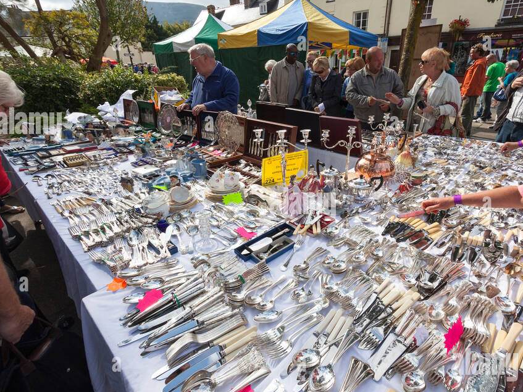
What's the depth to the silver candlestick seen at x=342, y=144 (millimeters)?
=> Around 1722 millimeters
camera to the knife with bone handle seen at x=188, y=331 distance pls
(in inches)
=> Around 31.4 inches
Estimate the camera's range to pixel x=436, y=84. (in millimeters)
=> Around 2347 millimeters
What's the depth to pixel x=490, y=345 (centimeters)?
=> Around 77.1 centimeters
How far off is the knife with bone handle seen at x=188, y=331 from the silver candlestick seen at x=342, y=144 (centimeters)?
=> Around 122.1 centimeters
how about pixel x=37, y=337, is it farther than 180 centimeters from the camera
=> Nope
